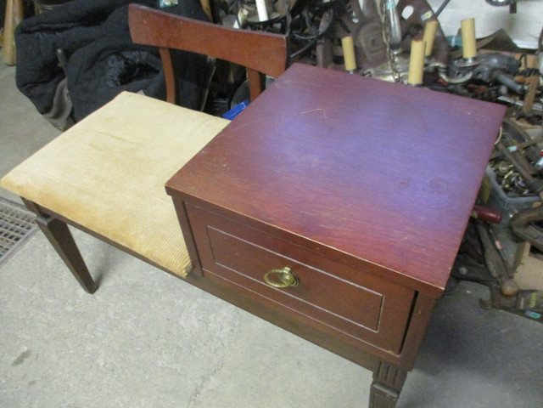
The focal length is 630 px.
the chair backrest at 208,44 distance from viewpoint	127.4 centimetres
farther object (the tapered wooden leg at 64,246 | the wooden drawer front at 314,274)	the tapered wooden leg
